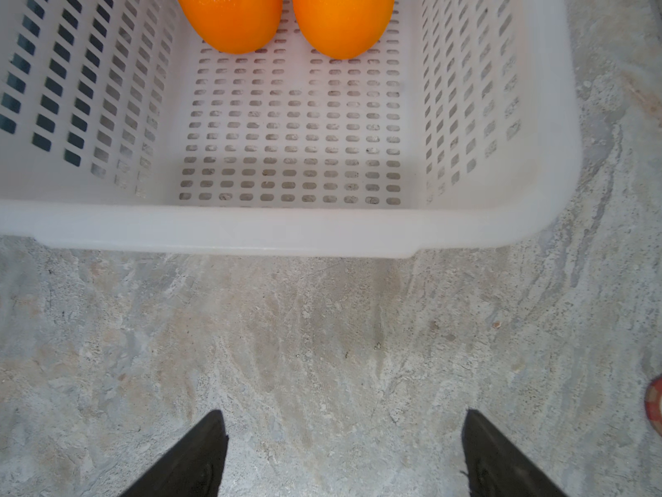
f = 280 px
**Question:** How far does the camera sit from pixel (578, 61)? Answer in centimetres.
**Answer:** Roughly 23.9 cm.

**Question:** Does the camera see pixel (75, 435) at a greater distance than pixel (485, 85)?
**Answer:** Yes.

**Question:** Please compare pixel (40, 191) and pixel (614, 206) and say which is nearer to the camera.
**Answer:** Pretty sure it's pixel (40, 191).

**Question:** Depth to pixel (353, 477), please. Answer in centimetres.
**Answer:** Depth: 17.5 cm.

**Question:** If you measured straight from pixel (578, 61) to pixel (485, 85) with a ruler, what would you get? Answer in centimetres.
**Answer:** The distance is about 17.2 cm.

